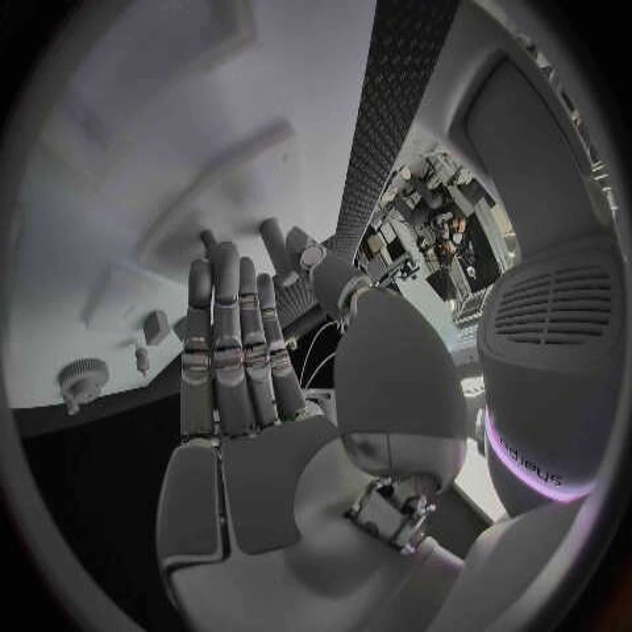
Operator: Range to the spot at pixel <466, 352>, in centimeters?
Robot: 258.5
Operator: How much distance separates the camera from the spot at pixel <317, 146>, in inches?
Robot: 3.8
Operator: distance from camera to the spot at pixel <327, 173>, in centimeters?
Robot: 12.5
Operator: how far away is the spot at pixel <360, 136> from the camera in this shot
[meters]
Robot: 0.112
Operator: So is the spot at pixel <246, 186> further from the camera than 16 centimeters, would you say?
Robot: no
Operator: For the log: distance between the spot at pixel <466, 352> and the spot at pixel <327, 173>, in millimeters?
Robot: 3921
